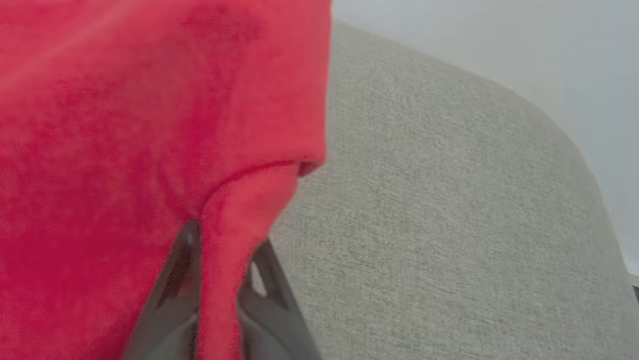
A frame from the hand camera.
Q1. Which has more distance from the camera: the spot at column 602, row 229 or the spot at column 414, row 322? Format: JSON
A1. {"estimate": "spot at column 602, row 229"}

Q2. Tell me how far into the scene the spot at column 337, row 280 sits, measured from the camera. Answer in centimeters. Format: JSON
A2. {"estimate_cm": 19}

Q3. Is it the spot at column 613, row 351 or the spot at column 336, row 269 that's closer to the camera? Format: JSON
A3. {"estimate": "spot at column 336, row 269"}

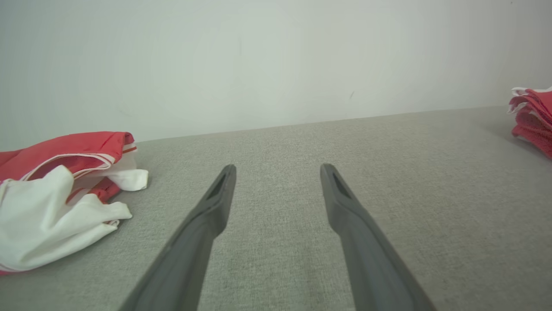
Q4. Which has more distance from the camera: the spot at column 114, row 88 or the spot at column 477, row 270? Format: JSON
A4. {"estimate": "spot at column 114, row 88"}

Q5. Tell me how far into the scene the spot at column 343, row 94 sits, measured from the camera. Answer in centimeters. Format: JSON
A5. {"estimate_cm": 54}

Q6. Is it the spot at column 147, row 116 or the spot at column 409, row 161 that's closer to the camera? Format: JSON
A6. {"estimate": "spot at column 409, row 161"}

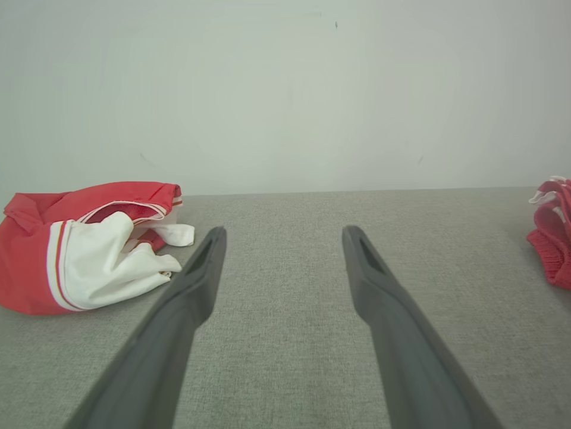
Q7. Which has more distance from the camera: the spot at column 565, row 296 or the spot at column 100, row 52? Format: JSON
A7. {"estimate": "spot at column 100, row 52"}

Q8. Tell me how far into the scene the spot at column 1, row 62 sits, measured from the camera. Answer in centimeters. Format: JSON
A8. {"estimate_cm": 55}

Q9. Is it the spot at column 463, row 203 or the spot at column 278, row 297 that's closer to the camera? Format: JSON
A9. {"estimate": "spot at column 278, row 297"}

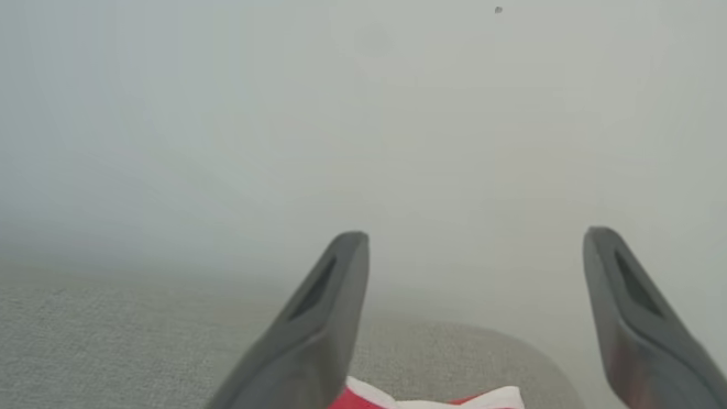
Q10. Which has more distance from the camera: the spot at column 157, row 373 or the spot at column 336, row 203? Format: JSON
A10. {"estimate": "spot at column 336, row 203"}

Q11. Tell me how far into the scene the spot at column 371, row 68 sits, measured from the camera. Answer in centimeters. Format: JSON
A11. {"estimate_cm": 42}

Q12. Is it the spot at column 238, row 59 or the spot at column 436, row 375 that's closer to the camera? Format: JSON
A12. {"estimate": "spot at column 436, row 375"}

